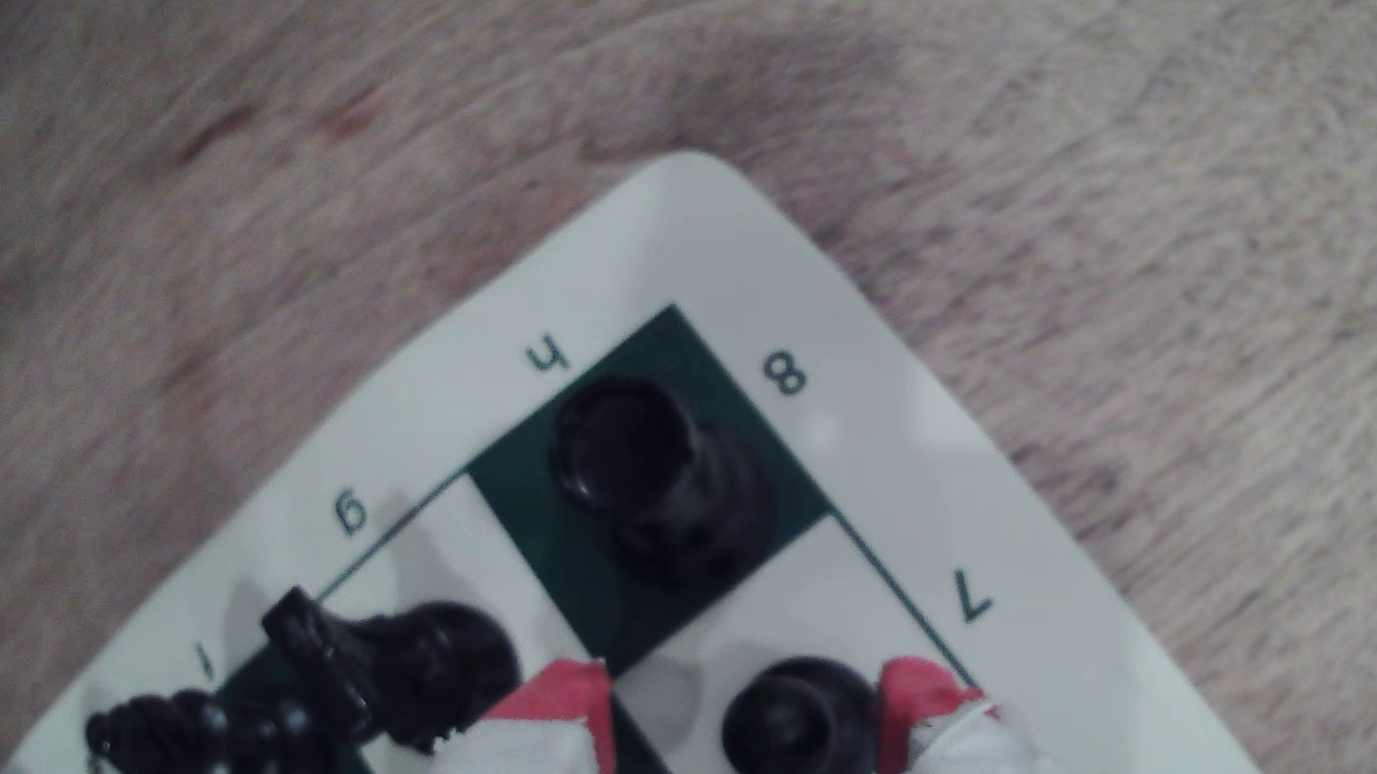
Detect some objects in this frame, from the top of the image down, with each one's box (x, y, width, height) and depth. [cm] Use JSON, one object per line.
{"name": "black chess pawn", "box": [550, 376, 228, 213], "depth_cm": 11.6}
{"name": "black chess pawn", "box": [262, 588, 258, 165], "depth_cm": 12.4}

